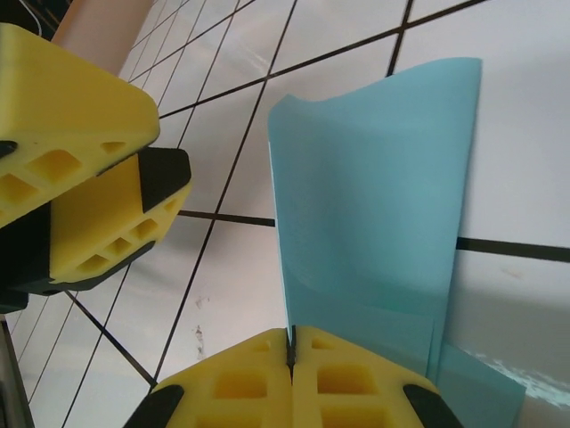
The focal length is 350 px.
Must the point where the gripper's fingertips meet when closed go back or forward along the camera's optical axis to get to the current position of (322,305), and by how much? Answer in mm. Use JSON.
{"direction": "forward", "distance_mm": 33}

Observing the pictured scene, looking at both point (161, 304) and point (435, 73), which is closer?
point (435, 73)

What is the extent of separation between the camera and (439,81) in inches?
5.33

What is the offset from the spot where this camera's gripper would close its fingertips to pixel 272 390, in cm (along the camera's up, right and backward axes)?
(0.4, -0.4, 3.1)

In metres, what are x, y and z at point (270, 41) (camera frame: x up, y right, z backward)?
(0.129, -0.011, -0.257)

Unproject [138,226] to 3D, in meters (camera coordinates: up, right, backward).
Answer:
(-0.004, -0.058, -0.139)

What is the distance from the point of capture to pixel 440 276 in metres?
0.109

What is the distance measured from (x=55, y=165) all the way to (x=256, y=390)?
0.251 feet

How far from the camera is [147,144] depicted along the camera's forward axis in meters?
0.103

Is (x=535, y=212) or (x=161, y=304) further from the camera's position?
(x=161, y=304)

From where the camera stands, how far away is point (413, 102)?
5.49 inches

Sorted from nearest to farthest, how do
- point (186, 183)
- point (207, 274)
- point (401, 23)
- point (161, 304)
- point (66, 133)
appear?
point (66, 133)
point (186, 183)
point (401, 23)
point (207, 274)
point (161, 304)

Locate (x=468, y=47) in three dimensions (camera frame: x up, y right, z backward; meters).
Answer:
(0.066, 0.071, -0.135)

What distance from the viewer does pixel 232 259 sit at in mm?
189

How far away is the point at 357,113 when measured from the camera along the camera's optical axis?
0.157 metres

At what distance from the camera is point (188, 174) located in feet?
0.438

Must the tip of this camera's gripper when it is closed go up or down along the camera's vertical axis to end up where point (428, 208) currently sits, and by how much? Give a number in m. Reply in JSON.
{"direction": "up", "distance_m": 0.038}

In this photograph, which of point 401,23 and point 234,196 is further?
point 234,196

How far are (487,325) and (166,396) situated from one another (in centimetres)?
8.5

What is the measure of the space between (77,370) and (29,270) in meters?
0.198

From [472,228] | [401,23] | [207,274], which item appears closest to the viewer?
[472,228]

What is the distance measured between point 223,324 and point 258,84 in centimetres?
16.1

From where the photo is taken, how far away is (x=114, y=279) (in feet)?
0.966

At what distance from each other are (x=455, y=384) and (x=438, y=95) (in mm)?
100

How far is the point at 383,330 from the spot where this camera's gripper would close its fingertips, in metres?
0.037

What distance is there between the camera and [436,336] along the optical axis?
104mm

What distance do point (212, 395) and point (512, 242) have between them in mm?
90
